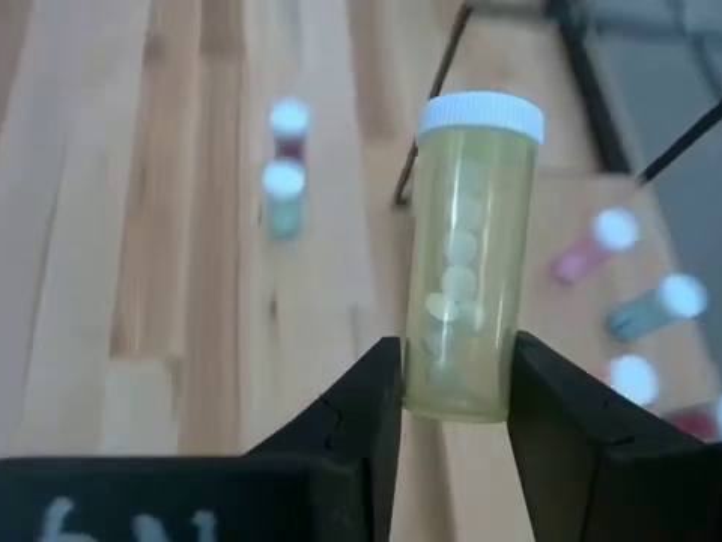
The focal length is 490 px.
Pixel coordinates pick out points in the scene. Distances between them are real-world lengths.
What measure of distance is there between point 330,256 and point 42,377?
0.20 metres

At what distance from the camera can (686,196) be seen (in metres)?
1.57

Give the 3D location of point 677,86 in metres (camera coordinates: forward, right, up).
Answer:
(1.825, 1.253, 0.730)

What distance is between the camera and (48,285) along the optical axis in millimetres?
334

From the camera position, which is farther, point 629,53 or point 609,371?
point 629,53

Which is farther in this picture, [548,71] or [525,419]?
[548,71]

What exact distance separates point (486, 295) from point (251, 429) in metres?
0.26

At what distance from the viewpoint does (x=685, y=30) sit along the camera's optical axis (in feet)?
6.47

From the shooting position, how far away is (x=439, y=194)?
98mm

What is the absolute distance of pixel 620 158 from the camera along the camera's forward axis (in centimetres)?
42.6

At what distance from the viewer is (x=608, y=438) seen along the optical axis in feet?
0.20

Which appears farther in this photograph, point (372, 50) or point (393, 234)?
point (372, 50)

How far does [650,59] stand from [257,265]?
6.987 feet

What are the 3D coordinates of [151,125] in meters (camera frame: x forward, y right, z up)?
(0.394, -0.163, 0.113)

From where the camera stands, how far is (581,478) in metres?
0.06

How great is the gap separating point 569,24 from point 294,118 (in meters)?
0.35

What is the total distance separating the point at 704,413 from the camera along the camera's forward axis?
25.7cm

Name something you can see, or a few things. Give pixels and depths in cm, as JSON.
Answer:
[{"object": "yellow bottle", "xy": [473, 258], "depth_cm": 9.5}]
